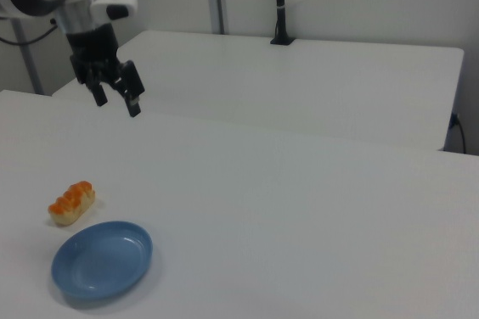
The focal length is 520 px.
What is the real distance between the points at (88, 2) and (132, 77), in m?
0.136
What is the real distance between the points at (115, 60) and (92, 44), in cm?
5.0
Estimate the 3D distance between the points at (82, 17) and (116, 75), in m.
0.120
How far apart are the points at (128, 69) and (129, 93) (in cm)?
4.2
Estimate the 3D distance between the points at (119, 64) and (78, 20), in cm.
9.6
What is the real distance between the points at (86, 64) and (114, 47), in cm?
7.6
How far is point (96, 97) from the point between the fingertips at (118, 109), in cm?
4.8
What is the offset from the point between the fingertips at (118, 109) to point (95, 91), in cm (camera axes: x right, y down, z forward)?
-4.3, -3.3, 0.5
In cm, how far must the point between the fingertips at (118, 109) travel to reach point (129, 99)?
6.5
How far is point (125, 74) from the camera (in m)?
0.832
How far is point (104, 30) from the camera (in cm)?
82.0
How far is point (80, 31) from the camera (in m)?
0.812
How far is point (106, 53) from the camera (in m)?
0.835
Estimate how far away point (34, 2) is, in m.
0.689
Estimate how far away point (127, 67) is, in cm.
83.5
